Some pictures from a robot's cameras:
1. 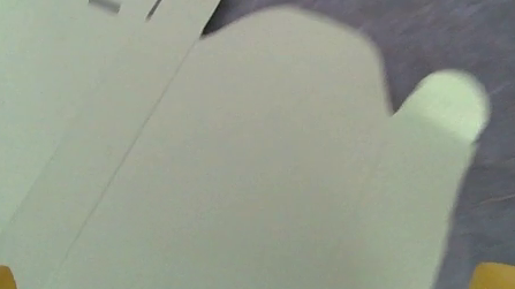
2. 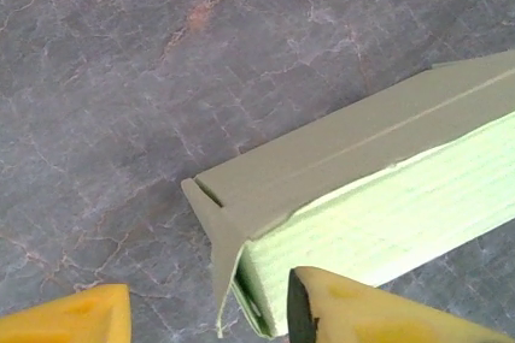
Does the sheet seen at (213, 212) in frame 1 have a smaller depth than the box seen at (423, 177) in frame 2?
no

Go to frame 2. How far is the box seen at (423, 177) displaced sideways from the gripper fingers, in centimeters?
right: 6.4

